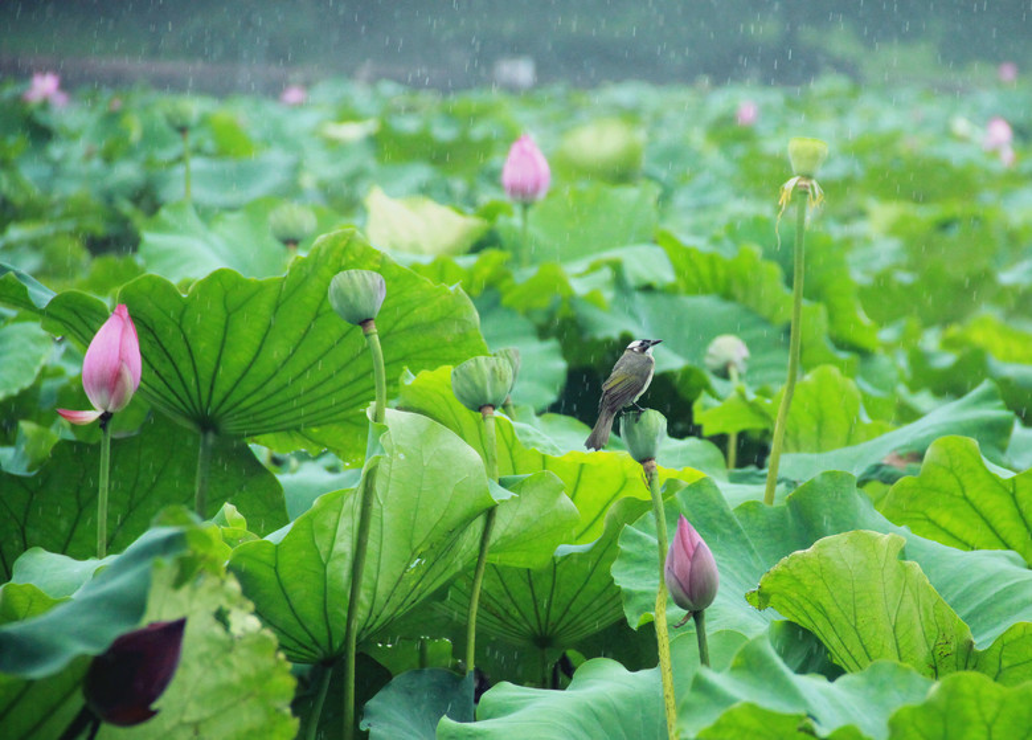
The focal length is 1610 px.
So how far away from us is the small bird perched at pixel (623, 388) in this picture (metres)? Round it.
approximately 2.15 m
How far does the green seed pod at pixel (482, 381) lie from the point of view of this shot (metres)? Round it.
approximately 2.10 m
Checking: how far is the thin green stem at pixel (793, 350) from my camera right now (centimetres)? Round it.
approximately 233 cm
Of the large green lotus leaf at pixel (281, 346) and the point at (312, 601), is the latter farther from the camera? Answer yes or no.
no
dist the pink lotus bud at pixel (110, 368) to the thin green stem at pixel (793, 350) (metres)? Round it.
approximately 0.97 m
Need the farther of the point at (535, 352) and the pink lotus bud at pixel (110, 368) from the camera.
the point at (535, 352)
